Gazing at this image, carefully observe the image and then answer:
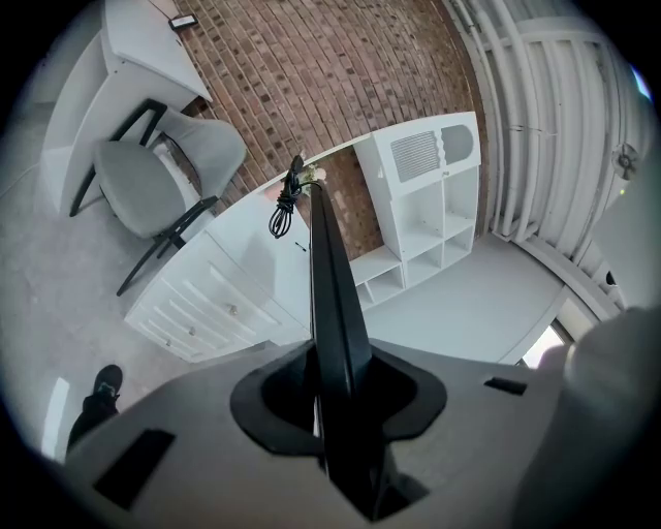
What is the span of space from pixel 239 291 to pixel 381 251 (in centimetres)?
92.8

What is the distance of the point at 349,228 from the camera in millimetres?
1071

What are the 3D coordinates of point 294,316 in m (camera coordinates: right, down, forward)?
(-0.113, 0.166, 0.460)

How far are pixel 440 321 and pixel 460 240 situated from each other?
694 millimetres

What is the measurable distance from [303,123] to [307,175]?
331 millimetres

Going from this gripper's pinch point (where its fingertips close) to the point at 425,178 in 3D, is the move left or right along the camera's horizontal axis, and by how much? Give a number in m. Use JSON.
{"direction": "right", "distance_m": 0.436}

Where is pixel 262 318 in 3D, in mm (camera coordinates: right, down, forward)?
(-205, 167, 429)

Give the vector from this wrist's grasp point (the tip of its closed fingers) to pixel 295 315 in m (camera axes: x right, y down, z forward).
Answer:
(-0.118, 0.110, 0.352)

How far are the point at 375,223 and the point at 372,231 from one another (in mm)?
66

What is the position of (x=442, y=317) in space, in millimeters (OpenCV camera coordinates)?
(844, 418, 1006)

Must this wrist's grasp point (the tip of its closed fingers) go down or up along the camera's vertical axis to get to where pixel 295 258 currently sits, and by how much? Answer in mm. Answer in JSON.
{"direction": "up", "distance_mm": 73}

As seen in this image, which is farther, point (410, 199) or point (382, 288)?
point (382, 288)

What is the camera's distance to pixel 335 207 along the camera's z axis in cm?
96.2

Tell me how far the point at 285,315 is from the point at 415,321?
3.372 ft

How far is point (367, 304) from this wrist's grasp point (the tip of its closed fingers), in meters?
1.089

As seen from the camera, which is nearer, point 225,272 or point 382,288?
point 225,272

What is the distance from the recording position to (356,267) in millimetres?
1056

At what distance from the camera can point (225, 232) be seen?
304 mm

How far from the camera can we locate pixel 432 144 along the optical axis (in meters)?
0.534

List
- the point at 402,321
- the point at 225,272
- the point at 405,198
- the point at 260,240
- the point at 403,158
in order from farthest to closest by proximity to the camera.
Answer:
the point at 402,321 > the point at 405,198 > the point at 403,158 > the point at 260,240 > the point at 225,272

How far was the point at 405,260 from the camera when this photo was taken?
924mm

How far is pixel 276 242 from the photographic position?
0.581 meters

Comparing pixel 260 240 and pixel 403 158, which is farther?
pixel 403 158

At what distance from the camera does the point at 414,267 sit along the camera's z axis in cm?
116.0

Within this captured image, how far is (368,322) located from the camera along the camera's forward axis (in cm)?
115.9

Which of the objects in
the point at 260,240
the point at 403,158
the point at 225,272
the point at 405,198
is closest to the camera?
the point at 225,272

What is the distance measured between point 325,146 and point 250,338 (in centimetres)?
97.8
